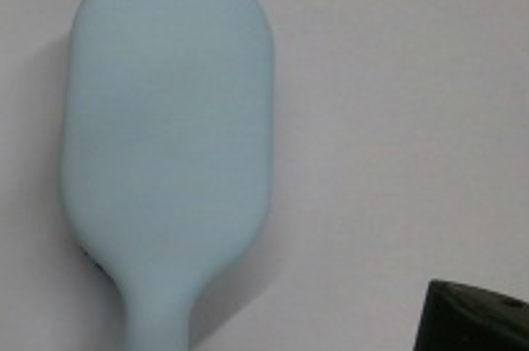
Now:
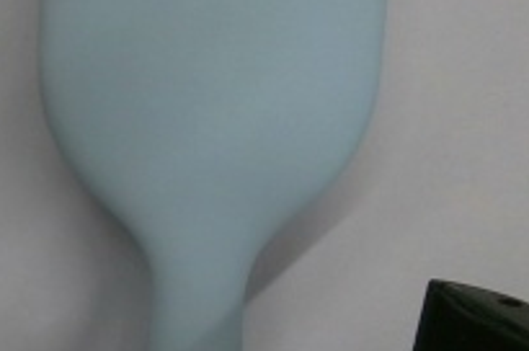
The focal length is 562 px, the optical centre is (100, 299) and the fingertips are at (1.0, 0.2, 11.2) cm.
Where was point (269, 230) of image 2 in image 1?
[207, 274]
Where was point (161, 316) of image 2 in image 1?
[131, 341]
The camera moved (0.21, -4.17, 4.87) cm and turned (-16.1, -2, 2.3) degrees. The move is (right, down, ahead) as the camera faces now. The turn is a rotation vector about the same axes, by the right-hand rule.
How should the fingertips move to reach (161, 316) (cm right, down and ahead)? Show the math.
In image 1: (131, 341)
Lens distortion: small
With the camera's turn undone = (131, 341) rotated by (16.1, 2, -2.3) degrees = (150, 180)
Shift in y = 180 − 316 = -136 px
Pixels from centre = 180 − 299 = -119 px
Depth = (focal length × move down − pixels from centre × move ahead) / shift = (562 × (-4.17) − (-119) × 4.87) / (-136) = (-2343.54 − (-579.53)) / (-136) = -1764.01 / (-136) = 13.0 cm
Right of the camera = (x − centre x) × depth / focal length = (161 − 100) × 13.0 / 562 = 1.4 cm
Down from the camera = (y − centre y) × depth / focal length = (316 − 299) × 13.0 / 562 = 0.4 cm
Offset = (right, down, depth) − fingertips = (1.4, 0.4, 13.0) − (1.0, 0.2, 11.2) = (0.4, 0.2, 1.8) cm
Is that point where the fingertips would close? no
